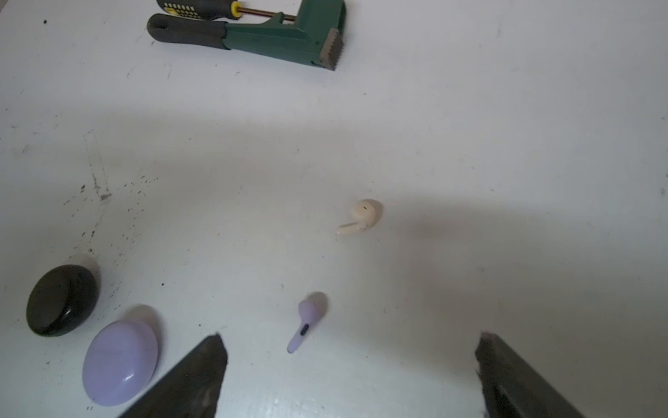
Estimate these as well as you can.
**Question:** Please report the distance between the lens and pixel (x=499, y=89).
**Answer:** 20.3 cm

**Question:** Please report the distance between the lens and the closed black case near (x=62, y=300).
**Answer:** 22.9 cm

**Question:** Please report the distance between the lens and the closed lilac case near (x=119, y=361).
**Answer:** 20.1 cm

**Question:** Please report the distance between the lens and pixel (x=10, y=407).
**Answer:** 23.8 cm

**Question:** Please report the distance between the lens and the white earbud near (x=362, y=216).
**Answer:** 20.2 cm

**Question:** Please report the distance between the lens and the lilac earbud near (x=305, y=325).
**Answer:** 18.9 cm

